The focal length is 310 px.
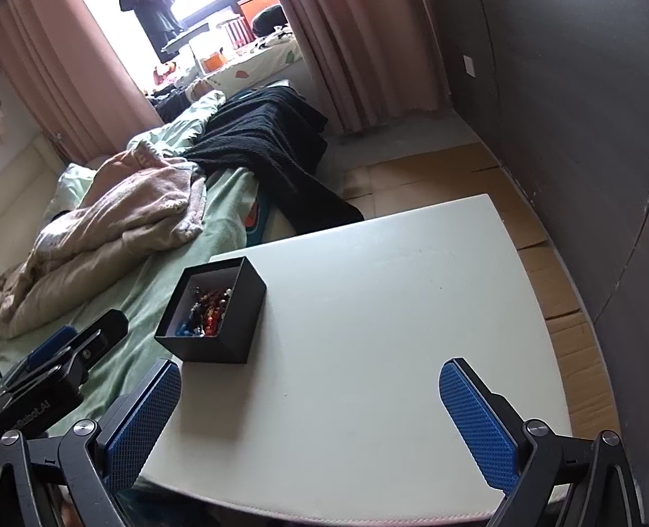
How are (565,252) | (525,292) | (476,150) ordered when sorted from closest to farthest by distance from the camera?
(525,292), (565,252), (476,150)

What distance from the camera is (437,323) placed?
27.8 centimetres

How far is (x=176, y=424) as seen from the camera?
28.9 centimetres

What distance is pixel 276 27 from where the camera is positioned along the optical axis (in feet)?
4.274

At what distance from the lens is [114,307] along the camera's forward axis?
0.508 metres

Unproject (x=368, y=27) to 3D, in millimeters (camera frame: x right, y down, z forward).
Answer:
(227, -1130, 1155)

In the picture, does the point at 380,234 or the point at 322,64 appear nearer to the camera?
the point at 380,234

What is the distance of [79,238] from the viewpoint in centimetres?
58.5

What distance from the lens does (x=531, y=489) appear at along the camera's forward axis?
0.042m

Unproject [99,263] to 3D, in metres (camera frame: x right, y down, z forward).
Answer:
(-0.487, -0.004, 0.544)

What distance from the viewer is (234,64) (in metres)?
1.421

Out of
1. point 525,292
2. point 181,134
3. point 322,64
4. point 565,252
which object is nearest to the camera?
point 525,292

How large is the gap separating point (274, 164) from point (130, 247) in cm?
43.7

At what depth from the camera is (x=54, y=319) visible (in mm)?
593

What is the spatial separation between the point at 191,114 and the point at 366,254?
122.8cm

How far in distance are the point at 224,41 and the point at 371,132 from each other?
4.610 ft

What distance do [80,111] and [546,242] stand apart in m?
2.572

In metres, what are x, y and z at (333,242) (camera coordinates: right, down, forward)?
(0.012, -0.028, 0.410)

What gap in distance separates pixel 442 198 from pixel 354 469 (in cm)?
101.2

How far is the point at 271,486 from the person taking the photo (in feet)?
0.715

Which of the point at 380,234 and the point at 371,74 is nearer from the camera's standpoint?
the point at 380,234

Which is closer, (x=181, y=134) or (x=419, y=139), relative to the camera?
(x=181, y=134)

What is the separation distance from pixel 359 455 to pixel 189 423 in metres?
0.193
